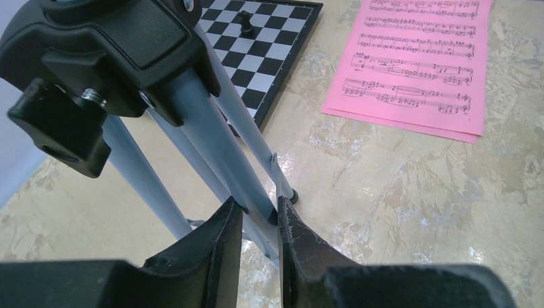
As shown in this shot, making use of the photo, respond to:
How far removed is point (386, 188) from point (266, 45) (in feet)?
1.035

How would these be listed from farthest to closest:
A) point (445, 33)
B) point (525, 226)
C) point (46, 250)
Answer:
point (445, 33), point (46, 250), point (525, 226)

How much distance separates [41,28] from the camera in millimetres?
91

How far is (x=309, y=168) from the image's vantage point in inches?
15.70

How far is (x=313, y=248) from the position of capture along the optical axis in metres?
0.080

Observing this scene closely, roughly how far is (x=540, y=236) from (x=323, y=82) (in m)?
0.334

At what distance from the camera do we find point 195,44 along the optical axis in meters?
0.093

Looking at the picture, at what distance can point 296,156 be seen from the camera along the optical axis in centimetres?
41.3

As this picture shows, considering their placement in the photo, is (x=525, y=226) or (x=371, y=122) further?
(x=371, y=122)

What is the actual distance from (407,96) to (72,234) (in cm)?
52.4

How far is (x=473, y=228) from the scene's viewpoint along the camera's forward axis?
0.325 m

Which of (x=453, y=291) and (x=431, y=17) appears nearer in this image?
(x=453, y=291)

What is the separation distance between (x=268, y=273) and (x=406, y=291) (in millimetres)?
15

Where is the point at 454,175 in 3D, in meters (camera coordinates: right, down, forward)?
(0.228, 0.027, 0.359)

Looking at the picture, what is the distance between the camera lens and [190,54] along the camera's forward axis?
0.092m

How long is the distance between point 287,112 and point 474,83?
0.277 m

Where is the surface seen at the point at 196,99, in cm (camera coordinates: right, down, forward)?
(-2.6, -1.9, 10.3)

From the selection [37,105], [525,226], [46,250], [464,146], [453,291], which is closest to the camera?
[453,291]

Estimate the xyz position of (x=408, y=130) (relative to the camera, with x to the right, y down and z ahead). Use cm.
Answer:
(18.9, -3.3, 40.2)

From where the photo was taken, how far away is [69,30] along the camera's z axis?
8.9 cm

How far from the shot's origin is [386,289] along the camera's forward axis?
3.1 cm

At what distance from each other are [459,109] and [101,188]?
535 millimetres
